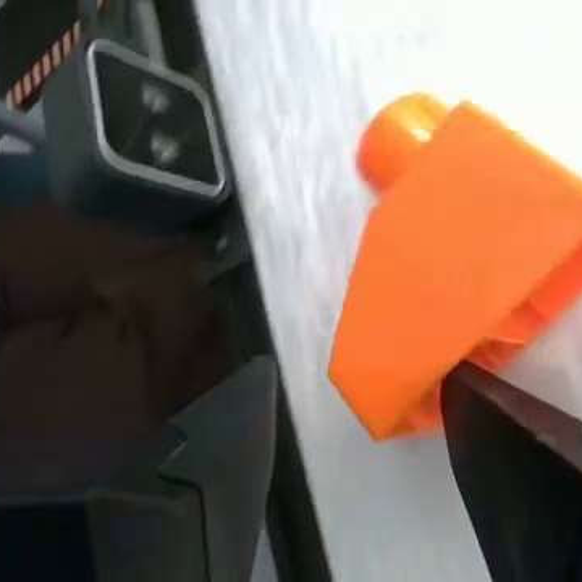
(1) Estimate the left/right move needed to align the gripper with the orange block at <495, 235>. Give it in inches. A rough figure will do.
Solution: right by 1
